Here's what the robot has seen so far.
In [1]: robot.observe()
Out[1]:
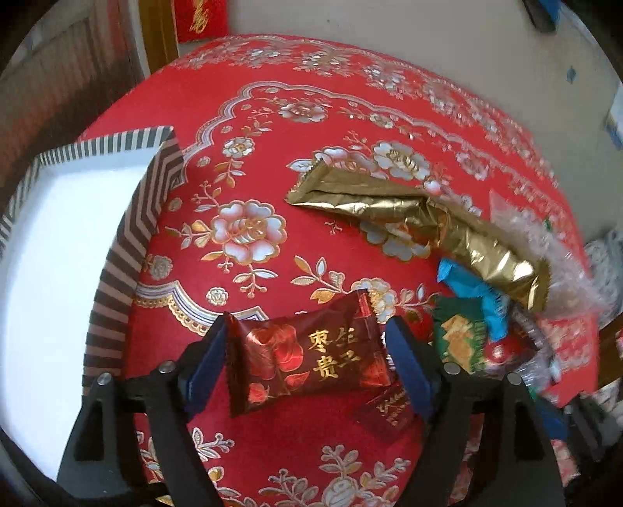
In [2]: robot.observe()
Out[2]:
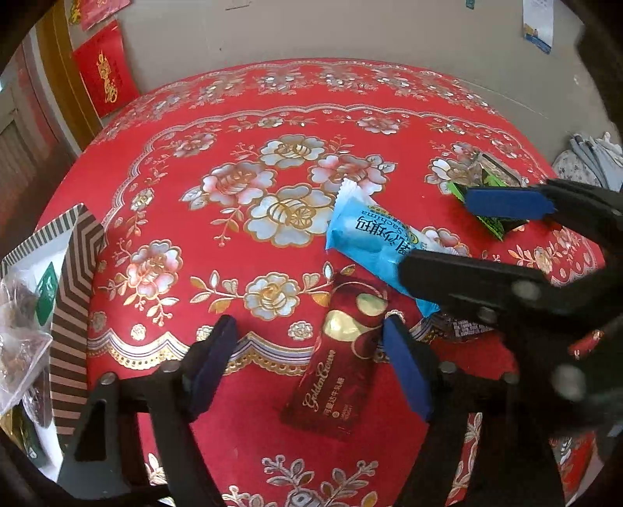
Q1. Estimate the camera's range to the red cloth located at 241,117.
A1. 0.238 m.

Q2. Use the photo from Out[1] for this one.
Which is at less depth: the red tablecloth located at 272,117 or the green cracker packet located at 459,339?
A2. The green cracker packet.

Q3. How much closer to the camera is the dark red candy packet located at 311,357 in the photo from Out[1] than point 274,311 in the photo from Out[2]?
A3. 0.024 m.

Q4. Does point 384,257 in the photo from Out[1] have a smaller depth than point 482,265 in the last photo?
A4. Nope.

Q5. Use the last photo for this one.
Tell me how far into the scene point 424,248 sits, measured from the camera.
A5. 0.119 m.

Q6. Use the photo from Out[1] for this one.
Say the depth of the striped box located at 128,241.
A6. 0.106 m.

